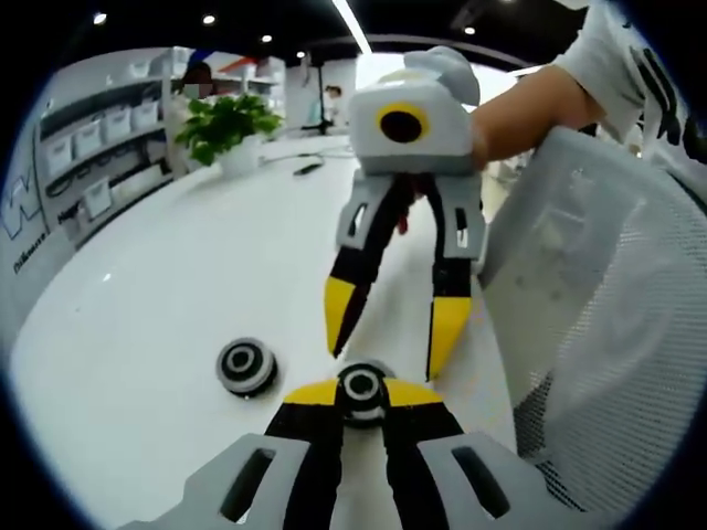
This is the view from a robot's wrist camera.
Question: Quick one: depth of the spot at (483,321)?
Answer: It's roughly 7.0 in from the lens.

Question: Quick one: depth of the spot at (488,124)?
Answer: It's roughly 6.8 in from the lens.

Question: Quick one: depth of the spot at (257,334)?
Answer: It's roughly 6.8 in from the lens.

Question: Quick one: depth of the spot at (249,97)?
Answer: It's roughly 20.8 in from the lens.

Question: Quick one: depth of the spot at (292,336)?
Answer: It's roughly 6.7 in from the lens.

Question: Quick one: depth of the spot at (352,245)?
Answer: It's roughly 5.9 in from the lens.

